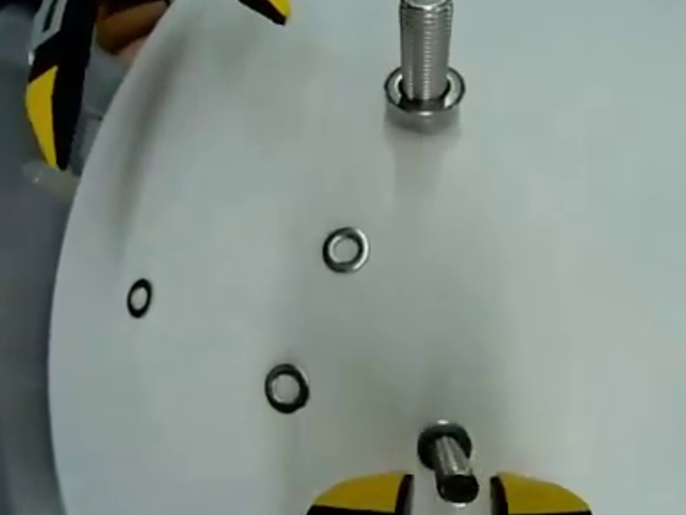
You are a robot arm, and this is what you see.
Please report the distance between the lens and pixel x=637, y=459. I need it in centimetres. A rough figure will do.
10
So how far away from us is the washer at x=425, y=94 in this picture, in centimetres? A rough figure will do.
15
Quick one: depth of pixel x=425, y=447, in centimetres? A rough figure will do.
12
